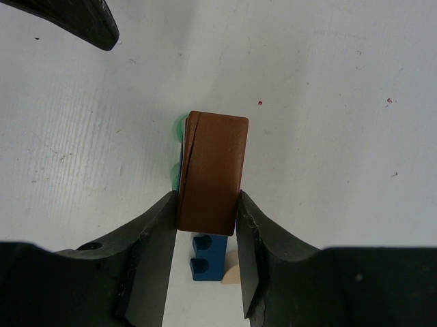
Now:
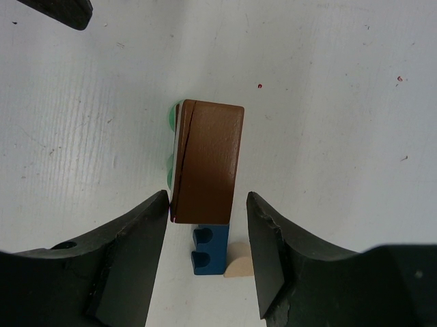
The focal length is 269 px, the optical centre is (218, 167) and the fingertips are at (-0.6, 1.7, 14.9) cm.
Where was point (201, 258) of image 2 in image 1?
[200, 264]
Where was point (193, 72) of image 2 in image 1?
[199, 88]
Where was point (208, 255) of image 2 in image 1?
[207, 261]
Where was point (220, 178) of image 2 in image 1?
[224, 188]
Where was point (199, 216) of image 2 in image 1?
[201, 224]
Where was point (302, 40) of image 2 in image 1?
[300, 62]
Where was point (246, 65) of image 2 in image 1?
[248, 83]
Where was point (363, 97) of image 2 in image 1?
[356, 116]
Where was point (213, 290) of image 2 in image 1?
[210, 297]
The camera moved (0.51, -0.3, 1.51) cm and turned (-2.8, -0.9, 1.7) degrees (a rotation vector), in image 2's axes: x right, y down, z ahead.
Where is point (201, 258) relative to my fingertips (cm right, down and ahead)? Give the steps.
In image 1: (200, 264)
Lens distortion: small
Without the rotation = (200, 264) rotated by (2.8, 0.9, -1.7) degrees = (207, 250)
Disparity in y = 250 − 258 = -8 px, too small to triangulate
Estimated depth ≈ 26.3 cm
Right of the camera = (x − centre x) × depth / focal length = (201 − 218) × 26.3 / 269 = -1.7 cm
Down from the camera = (y − centre y) × depth / focal length = (258 − 167) × 26.3 / 269 = 8.9 cm
Offset = (right, down, depth) − fingertips = (-1.7, 8.9, 26.3) − (-0.6, 1.7, 14.9) = (-1.1, 7.2, 11.4) cm
Between the fingers? no
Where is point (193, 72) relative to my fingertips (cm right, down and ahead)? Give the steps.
In image 1: (199, 88)
Lens distortion: small
Without the rotation = (199, 88) rotated by (2.8, 0.9, -1.7) degrees = (200, 74)
Disparity in x = 200 − 193 = 7 px, too small to triangulate
Estimated depth ≈ 24.7 cm
Right of the camera = (x − centre x) × depth / focal length = (193 − 218) × 24.7 / 269 = -2.3 cm
Down from the camera = (y − centre y) × depth / focal length = (72 − 167) × 24.7 / 269 = -8.7 cm
Offset = (right, down, depth) − fingertips = (-2.3, -8.7, 24.7) − (-0.6, 1.7, 14.9) = (-1.7, -10.4, 9.8) cm
Between the fingers? no
